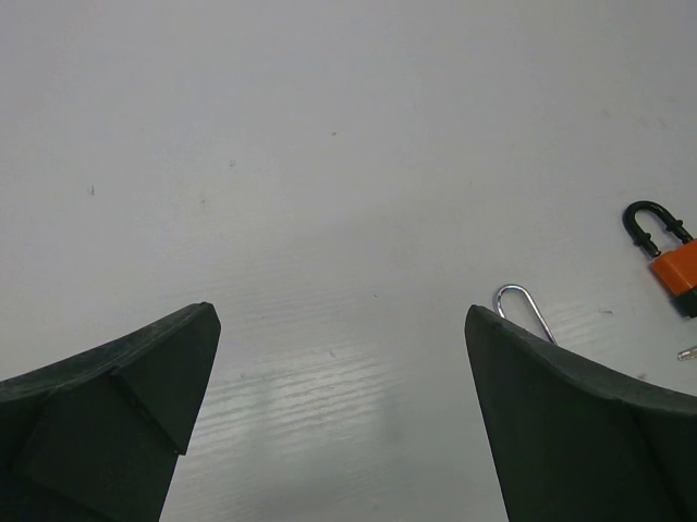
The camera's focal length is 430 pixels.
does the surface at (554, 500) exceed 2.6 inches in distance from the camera Yep
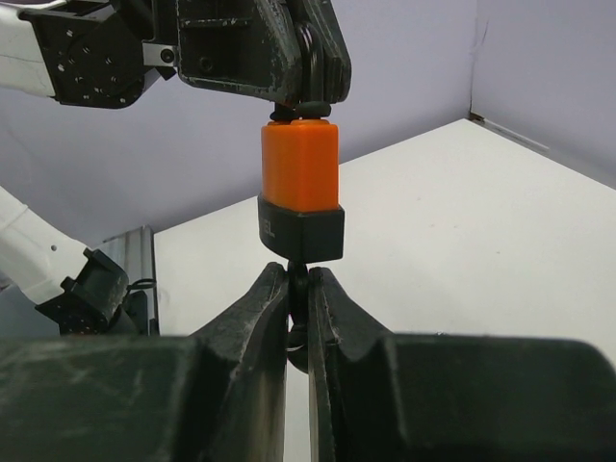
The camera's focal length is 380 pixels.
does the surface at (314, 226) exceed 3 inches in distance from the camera Yep
